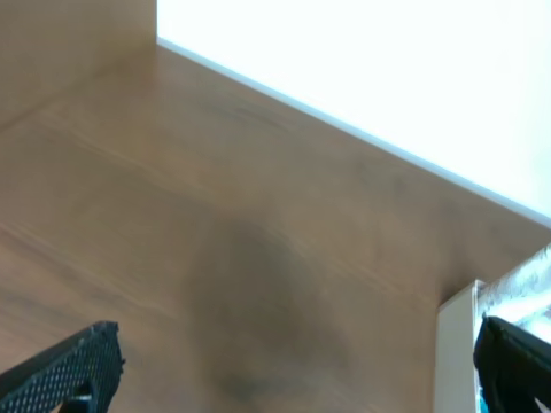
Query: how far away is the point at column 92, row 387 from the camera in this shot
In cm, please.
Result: Around 8.5 cm.
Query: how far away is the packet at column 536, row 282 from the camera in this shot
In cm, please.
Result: Around 39.9 cm.
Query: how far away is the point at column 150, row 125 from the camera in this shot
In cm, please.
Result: Around 68.3 cm.
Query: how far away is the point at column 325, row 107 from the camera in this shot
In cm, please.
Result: Around 78.4 cm.
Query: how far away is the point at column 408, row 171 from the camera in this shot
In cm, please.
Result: Around 76.3 cm.
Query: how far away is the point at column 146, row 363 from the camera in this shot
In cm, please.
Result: Around 42.8 cm.
